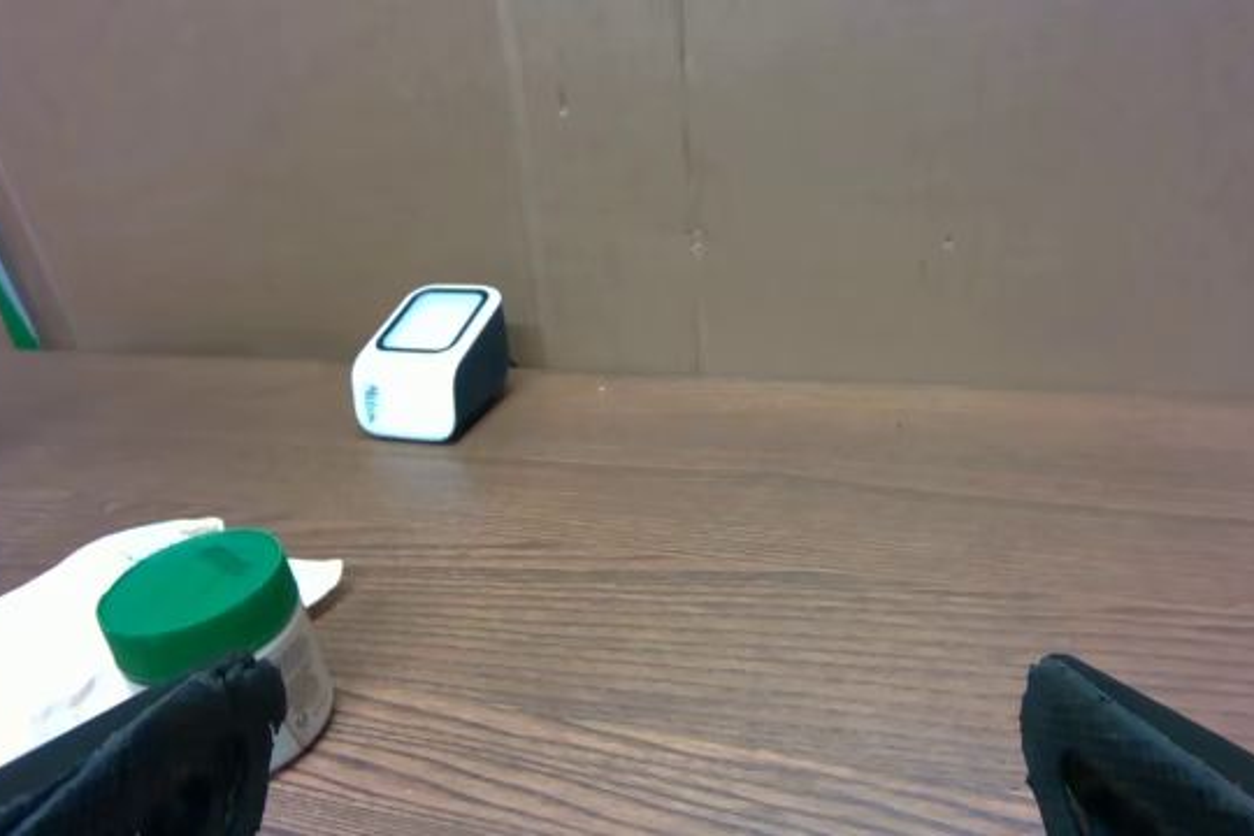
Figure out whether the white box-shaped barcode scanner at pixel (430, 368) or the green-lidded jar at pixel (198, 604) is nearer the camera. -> the green-lidded jar
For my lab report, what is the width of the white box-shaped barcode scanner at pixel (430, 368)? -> around 11.7 cm
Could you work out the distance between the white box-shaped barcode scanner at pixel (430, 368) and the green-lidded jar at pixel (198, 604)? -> around 29.4 cm
